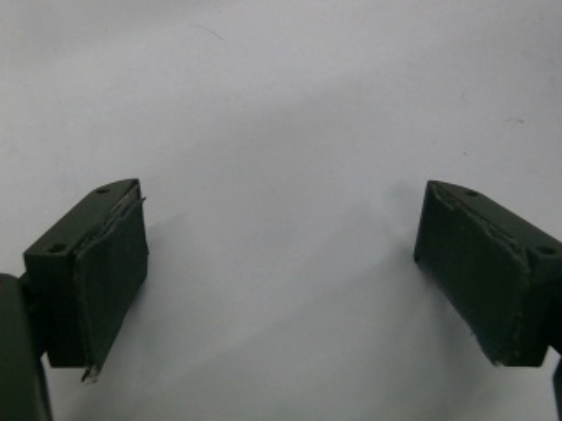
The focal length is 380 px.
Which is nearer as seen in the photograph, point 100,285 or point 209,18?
point 100,285

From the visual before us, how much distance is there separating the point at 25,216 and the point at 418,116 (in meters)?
0.128

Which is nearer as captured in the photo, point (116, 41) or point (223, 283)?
point (223, 283)

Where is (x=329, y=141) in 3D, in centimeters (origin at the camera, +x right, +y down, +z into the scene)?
(1.6, -2.3, 12.5)

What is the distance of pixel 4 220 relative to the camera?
0.102 meters

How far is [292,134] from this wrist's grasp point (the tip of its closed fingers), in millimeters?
34

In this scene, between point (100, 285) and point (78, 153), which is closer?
point (100, 285)

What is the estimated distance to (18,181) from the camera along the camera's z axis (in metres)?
0.109

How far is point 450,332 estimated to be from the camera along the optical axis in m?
0.099

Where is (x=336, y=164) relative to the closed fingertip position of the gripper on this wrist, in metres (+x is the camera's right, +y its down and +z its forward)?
(0.014, -0.021, 0.008)

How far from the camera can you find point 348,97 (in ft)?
0.444

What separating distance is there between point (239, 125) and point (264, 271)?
2.01 inches

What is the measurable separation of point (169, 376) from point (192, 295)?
0.020 metres

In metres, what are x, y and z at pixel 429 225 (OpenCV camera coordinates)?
(0.034, 0.003, 0.089)

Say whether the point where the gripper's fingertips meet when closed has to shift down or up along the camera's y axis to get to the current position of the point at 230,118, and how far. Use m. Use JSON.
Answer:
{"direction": "up", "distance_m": 0.037}

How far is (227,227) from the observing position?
0.107 meters

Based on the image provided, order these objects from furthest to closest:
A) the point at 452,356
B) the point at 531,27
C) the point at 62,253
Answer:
the point at 531,27
the point at 452,356
the point at 62,253

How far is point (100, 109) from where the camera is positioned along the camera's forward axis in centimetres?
12.4

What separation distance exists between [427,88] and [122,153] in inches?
4.27

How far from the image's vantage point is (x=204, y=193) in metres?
0.112

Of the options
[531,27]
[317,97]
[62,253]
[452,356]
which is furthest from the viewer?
[531,27]

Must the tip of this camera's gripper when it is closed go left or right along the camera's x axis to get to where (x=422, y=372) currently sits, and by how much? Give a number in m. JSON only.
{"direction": "right", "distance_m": 0.031}

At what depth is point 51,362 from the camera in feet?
0.207

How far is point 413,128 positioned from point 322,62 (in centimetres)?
4.2

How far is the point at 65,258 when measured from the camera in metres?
0.058

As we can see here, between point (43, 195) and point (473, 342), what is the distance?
124 millimetres

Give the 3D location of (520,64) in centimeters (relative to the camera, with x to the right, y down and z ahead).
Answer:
(9.1, -5.6, 15.0)
